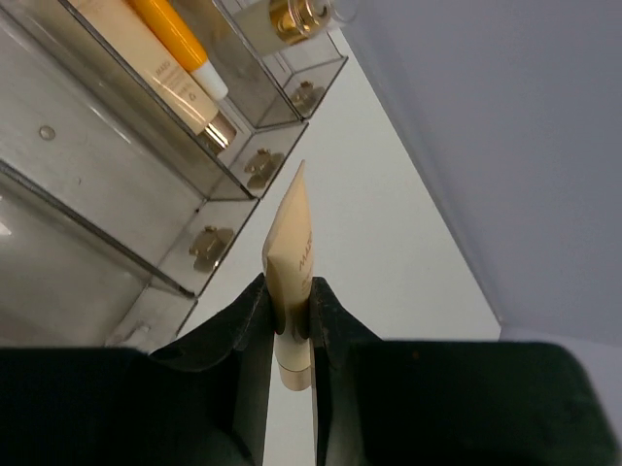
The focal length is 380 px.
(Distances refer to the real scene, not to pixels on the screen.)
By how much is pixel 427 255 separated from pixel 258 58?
0.436 metres

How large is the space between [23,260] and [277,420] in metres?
0.271

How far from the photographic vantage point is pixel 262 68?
270 mm

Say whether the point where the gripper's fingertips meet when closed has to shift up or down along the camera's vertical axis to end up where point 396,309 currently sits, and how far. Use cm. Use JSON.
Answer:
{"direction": "down", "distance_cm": 8.4}

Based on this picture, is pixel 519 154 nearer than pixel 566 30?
No

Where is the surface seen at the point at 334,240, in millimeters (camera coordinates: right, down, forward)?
(32, 2, 433)

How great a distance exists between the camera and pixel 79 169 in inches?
9.44

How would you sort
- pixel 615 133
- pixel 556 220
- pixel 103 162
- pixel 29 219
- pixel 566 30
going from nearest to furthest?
1. pixel 29 219
2. pixel 103 162
3. pixel 566 30
4. pixel 615 133
5. pixel 556 220

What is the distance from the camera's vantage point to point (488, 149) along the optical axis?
0.519 m

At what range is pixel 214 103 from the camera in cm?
27.6

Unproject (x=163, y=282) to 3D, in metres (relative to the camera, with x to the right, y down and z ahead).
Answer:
(-0.095, 0.029, 0.252)

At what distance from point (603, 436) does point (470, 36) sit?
46.3 centimetres

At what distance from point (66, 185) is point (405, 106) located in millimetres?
431

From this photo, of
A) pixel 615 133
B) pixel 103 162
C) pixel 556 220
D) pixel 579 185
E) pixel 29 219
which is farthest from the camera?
pixel 556 220

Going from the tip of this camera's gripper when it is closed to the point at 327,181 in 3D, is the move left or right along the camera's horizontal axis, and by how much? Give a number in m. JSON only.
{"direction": "right", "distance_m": 0.027}

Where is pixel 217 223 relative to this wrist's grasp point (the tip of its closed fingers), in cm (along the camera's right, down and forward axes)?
(-6.0, -2.8, 12.8)

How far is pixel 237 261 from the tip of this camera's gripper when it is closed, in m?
0.195

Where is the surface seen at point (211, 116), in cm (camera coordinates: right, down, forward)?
(-6.8, -8.7, 26.8)

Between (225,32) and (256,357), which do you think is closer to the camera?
(256,357)

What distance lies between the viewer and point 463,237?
0.711 meters

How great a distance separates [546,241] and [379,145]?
35.2 cm

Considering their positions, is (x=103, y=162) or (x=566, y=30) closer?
(x=103, y=162)

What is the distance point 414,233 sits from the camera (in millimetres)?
571

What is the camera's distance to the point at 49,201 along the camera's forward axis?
0.184 metres

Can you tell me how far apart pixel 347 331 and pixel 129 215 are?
8.85 inches

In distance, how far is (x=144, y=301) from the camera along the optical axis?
0.868ft

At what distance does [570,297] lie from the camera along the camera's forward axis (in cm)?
72.5
